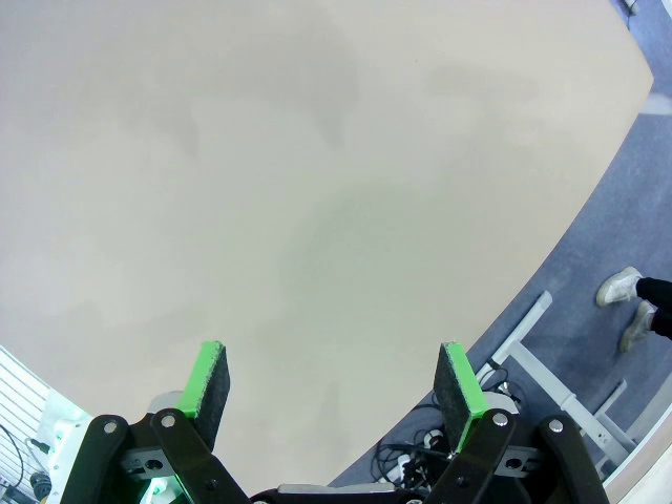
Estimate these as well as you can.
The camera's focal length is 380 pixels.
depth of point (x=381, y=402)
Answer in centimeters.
Approximately 31.9 centimeters.
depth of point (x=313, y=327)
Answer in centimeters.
Approximately 28.6 centimeters.
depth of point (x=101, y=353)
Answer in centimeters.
Approximately 26.6 centimeters.
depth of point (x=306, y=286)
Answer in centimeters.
Approximately 27.5 centimeters.
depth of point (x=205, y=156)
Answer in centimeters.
Approximately 23.7 centimeters.
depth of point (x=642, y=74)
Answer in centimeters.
Approximately 26.0 centimeters.
